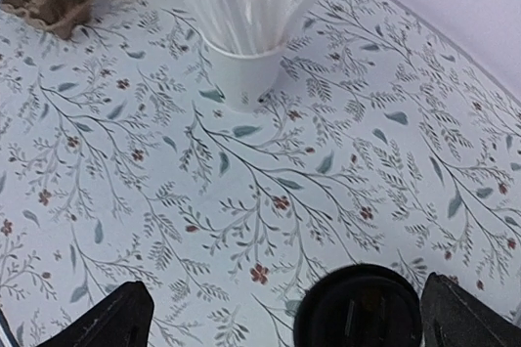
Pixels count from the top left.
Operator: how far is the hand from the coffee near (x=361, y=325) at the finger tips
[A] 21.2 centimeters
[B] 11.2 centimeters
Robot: B
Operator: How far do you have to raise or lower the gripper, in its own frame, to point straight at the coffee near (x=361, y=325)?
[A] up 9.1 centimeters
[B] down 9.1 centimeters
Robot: B
